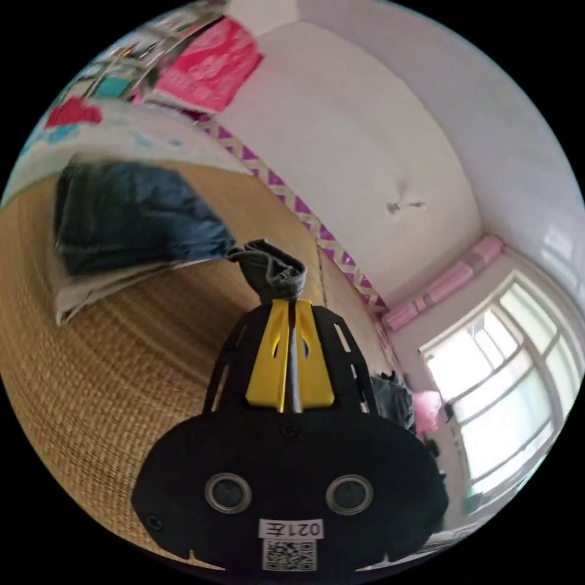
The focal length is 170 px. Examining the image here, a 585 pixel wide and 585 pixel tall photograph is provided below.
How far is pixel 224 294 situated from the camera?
45.3cm

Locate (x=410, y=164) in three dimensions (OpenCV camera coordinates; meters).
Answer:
(1.493, -1.697, 1.500)

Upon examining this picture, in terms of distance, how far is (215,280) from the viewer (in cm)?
45.3

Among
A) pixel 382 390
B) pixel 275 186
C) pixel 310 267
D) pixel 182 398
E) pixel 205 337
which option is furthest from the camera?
pixel 275 186

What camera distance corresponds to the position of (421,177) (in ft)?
5.124

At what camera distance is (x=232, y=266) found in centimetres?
54.3

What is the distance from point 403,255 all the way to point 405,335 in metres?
1.262

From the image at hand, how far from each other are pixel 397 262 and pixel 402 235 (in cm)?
44.0

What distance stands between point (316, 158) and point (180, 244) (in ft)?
6.702

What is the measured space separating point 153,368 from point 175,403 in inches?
2.78

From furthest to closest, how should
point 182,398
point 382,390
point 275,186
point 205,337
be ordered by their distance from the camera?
point 275,186 > point 382,390 > point 205,337 > point 182,398

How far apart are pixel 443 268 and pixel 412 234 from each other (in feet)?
3.180

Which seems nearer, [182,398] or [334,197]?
[182,398]

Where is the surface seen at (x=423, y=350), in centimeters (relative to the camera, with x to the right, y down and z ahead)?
(193.0, 78.6, 206.2)

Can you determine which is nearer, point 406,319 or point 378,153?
point 378,153

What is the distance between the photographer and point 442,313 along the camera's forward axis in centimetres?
207.0

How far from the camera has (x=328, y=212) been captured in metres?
2.010

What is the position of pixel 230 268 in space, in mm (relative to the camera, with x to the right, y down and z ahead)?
(-207, -93, 528)

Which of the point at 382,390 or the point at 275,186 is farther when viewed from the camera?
the point at 275,186

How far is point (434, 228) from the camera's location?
195.4cm

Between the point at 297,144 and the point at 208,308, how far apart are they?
214.4 cm

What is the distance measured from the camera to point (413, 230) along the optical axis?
2.026m

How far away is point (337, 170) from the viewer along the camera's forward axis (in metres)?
1.689
